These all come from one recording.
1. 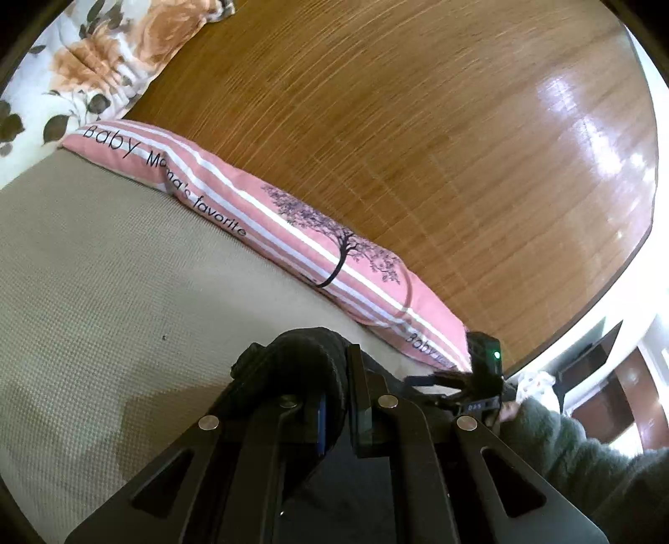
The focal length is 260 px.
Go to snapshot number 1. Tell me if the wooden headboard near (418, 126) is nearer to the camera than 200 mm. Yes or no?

no

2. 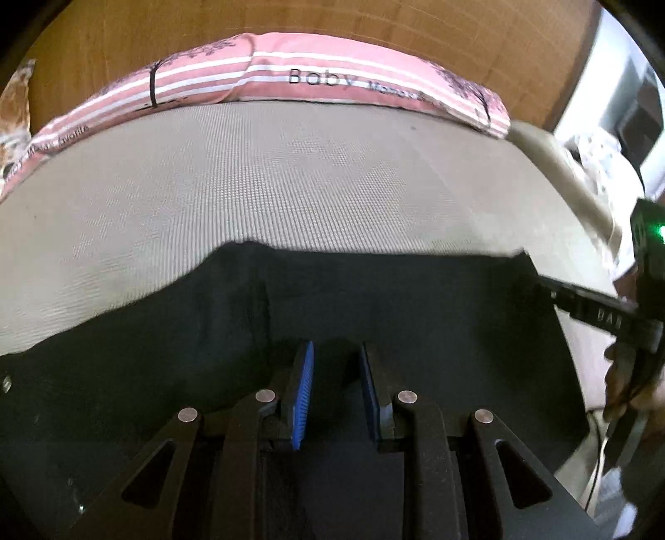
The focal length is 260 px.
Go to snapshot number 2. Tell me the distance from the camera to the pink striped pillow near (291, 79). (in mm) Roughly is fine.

257

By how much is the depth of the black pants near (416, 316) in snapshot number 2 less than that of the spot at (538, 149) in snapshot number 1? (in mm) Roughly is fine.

236

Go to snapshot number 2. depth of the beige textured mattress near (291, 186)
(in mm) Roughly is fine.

212

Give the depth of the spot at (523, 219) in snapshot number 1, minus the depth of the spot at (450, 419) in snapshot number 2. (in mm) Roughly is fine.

435

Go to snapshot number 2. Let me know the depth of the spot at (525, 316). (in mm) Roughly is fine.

167

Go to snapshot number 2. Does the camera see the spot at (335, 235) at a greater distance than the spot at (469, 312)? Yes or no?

yes

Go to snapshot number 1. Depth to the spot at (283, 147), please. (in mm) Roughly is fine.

377

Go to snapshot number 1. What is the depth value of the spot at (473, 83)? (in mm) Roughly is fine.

317

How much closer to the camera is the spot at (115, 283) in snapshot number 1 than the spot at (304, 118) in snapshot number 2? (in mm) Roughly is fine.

104

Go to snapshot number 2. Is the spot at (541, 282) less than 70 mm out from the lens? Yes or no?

no

